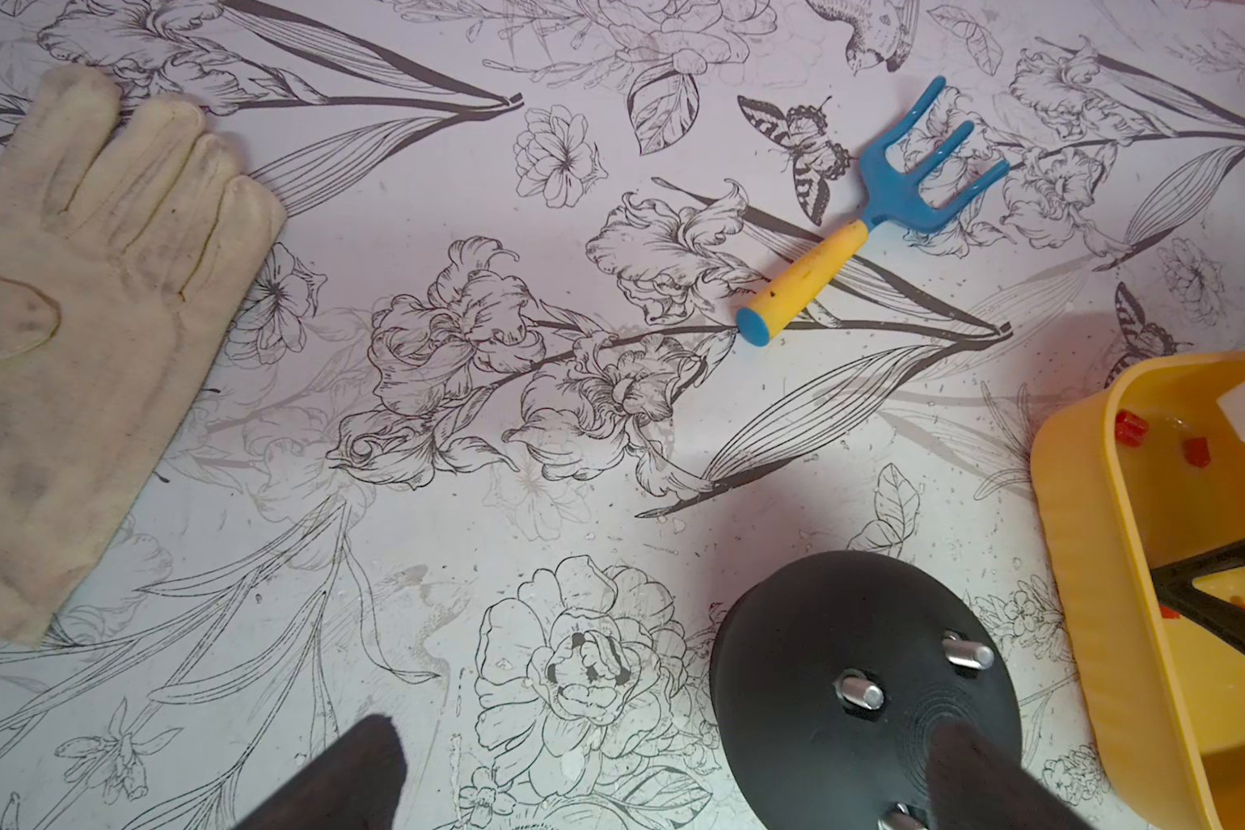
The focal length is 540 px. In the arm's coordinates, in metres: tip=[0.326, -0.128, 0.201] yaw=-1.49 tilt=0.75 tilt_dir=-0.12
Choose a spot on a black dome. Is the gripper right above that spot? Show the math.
Black dome: at (793, 748)
Going straight down, the gripper lands at: (601, 651)
Gap right in the picture ≈ 0.059 m
Gap up in the picture ≈ -0.023 m
Picture right, in the arm's axes = (cos(yaw), sin(yaw)) = (cos(-1.49), sin(-1.49)) = (0.081, -0.997)
Picture up, in the arm's axes = (-sin(yaw), cos(yaw)) = (0.997, 0.081)
Move = gap right * picture right + gap up * picture up = 0.059 * (0.081, -0.997) + (-0.023) * (0.997, 0.081) = (-0.018, -0.061) m
Goal = tip + move = (0.326, -0.128) + (-0.018, -0.061) = (0.308, -0.189) m
Distance to move = sqrt((-0.018)^2 + (-0.061)^2) = 0.064 m
Lined up (within 0.02 m)? 0.064 >= 0.02, so no
